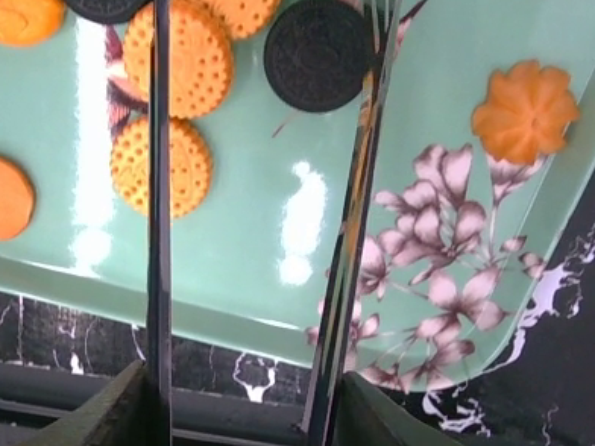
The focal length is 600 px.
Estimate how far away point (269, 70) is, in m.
0.248
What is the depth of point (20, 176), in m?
0.289
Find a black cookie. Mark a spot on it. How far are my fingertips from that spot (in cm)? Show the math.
Where the fingertips would meet: at (244, 379), depth: about 14.9 cm
Black cookie: at (317, 44), depth: about 24.2 cm
Ahead = object depth - fingertip depth = 24.2 - 14.9 = 9.3 cm
Right of the fingertips: about 2.9 cm
Down from the fingertips: about -12.5 cm
Straight-line distance = sqrt(ahead^2 + right^2 + down^2) = sqrt(9.3^2 + 2.9^2 + (-12.5)^2) = 15.8 cm
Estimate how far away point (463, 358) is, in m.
0.307
